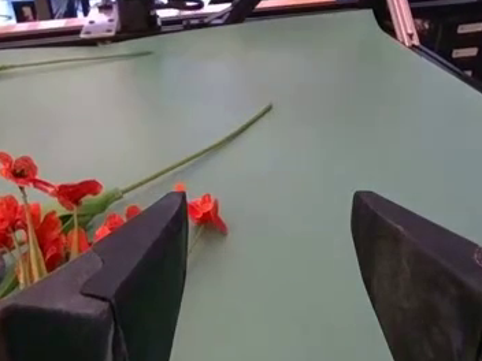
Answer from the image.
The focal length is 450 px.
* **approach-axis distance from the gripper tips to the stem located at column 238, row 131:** 11.8 inches
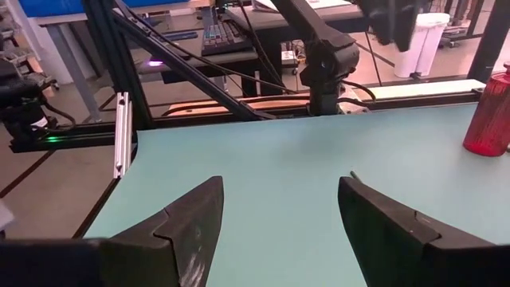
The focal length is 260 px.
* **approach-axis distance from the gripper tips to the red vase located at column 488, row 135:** 10.3 inches
